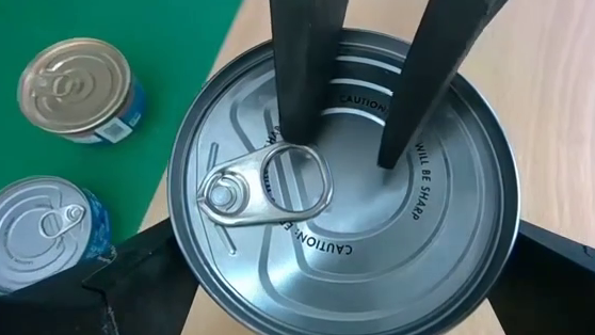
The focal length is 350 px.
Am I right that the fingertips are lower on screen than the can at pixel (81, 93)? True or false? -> True.
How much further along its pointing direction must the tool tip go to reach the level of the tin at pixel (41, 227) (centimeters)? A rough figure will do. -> 12 centimeters along the approach axis.
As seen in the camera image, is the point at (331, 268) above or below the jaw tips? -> The point at (331, 268) appears below the jaw tips in the camera image.
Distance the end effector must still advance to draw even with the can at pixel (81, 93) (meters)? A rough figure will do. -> The can at pixel (81, 93): 0.18 meters.
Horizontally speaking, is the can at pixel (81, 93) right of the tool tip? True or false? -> False.
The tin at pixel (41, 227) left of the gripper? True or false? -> True.
